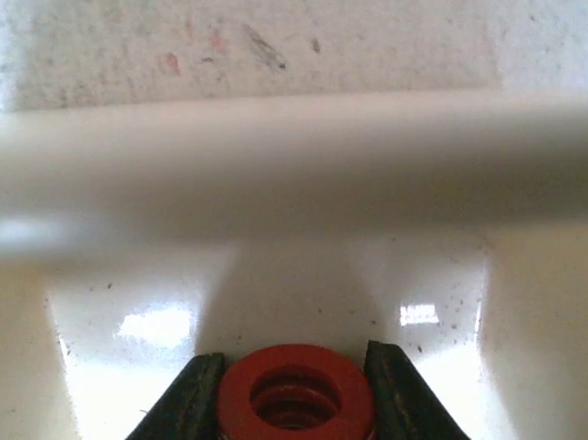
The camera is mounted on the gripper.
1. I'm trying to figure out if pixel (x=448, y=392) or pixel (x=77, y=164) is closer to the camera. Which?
Pixel (x=77, y=164).
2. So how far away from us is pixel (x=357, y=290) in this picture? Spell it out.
Four inches.
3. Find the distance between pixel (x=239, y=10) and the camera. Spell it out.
Three inches.
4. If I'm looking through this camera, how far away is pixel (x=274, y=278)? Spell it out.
Four inches.
